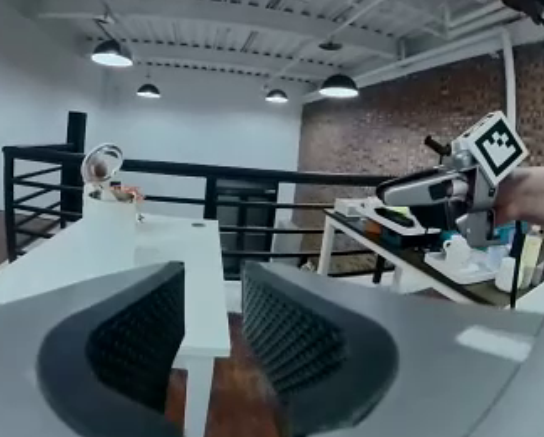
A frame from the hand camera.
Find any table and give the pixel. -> x=120, y=256
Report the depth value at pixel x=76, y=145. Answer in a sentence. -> The camera is separated from pixel x=76, y=145 by 2.05 m.
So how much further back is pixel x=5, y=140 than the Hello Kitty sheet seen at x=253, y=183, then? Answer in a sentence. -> I can't find the Hello Kitty sheet in this picture.
